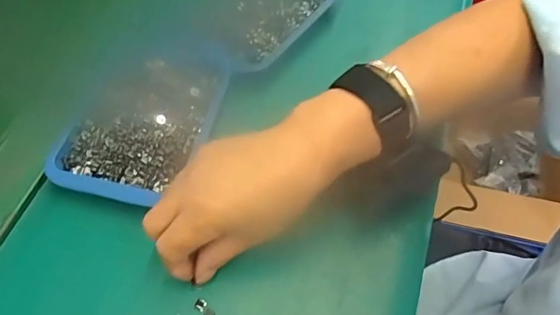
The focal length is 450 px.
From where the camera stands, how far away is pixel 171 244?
273 mm

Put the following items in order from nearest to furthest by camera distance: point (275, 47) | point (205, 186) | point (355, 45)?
point (205, 186) → point (275, 47) → point (355, 45)

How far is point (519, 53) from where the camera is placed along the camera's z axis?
0.976ft

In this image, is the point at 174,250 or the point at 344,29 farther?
the point at 344,29

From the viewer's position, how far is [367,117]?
0.283 metres

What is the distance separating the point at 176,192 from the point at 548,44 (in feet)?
0.792

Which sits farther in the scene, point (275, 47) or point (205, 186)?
point (275, 47)

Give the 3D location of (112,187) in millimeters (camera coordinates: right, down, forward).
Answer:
(-126, 23, 334)

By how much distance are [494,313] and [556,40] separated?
27.0 cm

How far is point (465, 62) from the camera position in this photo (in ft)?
0.969

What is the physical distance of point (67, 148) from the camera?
35.9cm

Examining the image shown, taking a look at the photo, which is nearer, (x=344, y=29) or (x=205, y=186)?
(x=205, y=186)

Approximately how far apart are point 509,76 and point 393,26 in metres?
0.908

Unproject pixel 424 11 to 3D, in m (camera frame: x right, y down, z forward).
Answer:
(0.354, -0.357, 1.123)

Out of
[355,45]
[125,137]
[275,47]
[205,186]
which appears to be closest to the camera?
[205,186]

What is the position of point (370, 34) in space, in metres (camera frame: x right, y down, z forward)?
(0.236, -0.322, 1.191)

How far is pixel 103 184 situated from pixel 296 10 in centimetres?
23.8

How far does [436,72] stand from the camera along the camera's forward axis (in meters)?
0.294

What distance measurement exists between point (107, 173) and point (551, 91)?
310mm

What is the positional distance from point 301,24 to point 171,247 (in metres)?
0.252

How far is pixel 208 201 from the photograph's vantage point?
26.4 cm

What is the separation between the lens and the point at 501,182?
1.102 m

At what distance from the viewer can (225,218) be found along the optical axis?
10.41 inches
